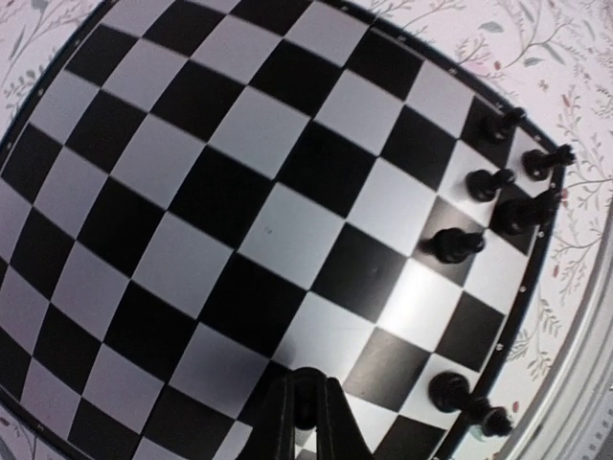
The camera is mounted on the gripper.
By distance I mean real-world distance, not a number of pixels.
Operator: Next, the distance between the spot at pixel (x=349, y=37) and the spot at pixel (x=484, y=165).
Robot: ~9.1 cm.
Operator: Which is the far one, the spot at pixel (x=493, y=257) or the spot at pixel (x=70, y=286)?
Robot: The spot at pixel (x=493, y=257).
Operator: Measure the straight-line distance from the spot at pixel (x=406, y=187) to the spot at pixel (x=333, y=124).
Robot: ~4.1 cm.
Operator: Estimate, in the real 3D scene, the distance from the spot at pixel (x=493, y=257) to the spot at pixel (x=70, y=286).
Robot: ~19.2 cm.
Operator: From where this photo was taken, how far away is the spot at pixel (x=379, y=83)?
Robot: ~13.9 cm.
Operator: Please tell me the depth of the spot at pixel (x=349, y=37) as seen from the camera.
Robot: ~14.0 cm.
